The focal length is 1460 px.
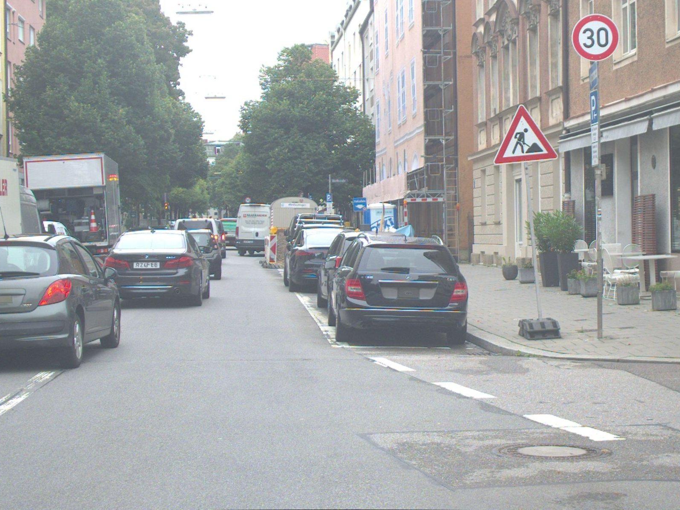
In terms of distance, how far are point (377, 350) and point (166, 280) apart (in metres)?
8.77

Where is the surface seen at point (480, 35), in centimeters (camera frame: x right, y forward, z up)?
(522, 5424, 812)

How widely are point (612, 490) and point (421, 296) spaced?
1014 cm

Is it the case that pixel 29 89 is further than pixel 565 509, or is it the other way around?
pixel 29 89

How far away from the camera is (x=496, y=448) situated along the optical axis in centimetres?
1003

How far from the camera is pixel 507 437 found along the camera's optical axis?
10.4m

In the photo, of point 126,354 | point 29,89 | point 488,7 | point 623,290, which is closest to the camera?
point 126,354

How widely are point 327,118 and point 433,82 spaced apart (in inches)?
966

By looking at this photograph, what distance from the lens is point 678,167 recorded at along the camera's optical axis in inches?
1098

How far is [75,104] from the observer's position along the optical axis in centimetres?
6266

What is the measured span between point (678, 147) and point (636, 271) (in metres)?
2.49

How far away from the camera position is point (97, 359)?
17133mm

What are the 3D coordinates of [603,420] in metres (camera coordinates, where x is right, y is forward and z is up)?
(2.06, 11.43, -1.29)

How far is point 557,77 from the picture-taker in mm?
38941

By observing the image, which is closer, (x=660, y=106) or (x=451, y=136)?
(x=660, y=106)

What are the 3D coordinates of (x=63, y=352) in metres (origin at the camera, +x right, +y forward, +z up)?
(-2.99, 15.76, -1.05)

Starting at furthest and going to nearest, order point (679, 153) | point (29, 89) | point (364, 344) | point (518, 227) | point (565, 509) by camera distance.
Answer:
1. point (29, 89)
2. point (518, 227)
3. point (679, 153)
4. point (364, 344)
5. point (565, 509)

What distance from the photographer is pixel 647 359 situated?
638 inches

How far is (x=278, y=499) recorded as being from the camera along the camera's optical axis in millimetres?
8306

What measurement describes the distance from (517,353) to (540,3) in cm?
2394

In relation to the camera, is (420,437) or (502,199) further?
(502,199)

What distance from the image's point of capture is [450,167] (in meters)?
56.0

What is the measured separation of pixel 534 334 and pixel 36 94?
4814cm
